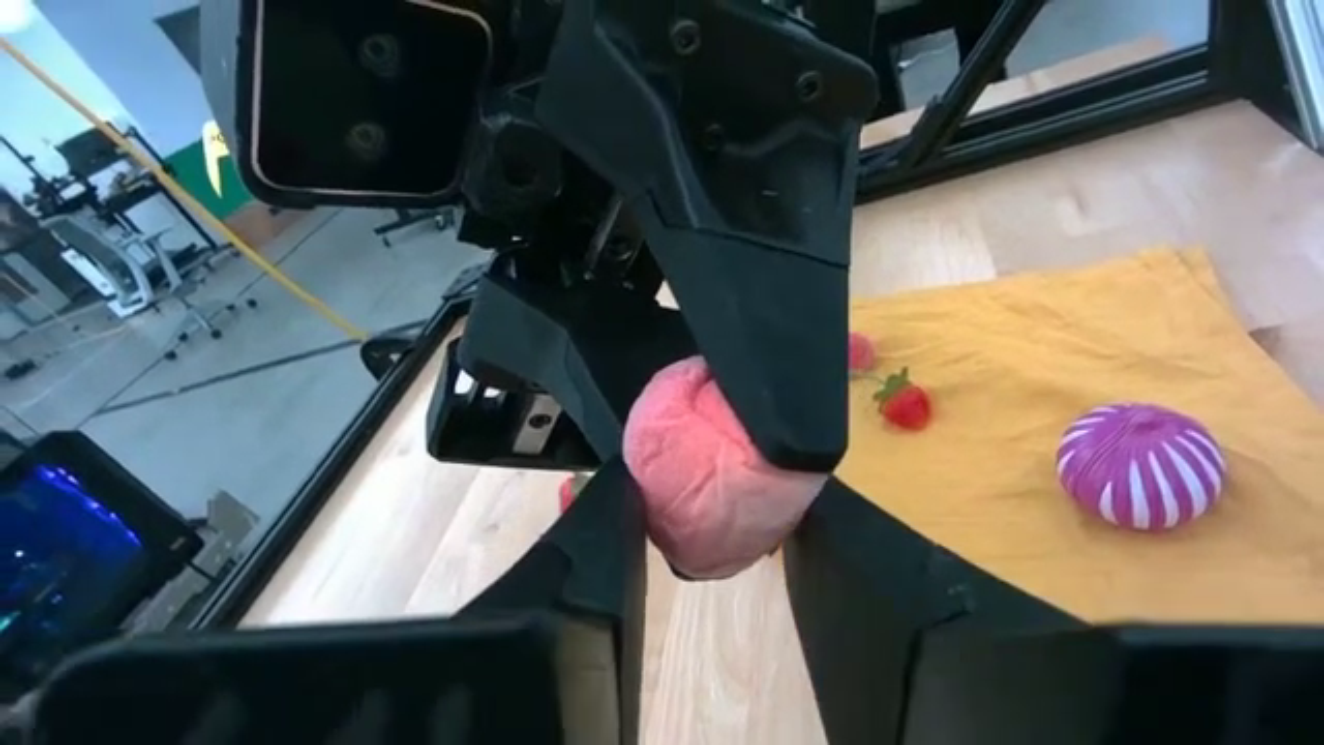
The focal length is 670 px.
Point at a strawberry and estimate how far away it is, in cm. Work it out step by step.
Position in the image: (903, 400)
Opposite edges: (886, 382), (924, 428)
Apparent size = √((924 − 886)² + (428 − 382)²) = 60 px
Actual size ≈ 3.2 cm
Depth = focal length × actual size / apparent size = 670 × 3.2 / 60 = 35.7 cm
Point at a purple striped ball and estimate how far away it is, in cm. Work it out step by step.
Position in the image: (1142, 466)
Opposite edges: (1125, 527), (1156, 407)
Apparent size = √((1156 − 1125)² + (527 − 407)²) = 124 px
Actual size ≈ 4.9 cm
Depth = focal length × actual size / apparent size = 670 × 4.9 / 124 = 26.5 cm
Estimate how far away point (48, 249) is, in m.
4.30
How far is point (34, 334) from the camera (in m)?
4.27
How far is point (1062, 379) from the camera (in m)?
0.34
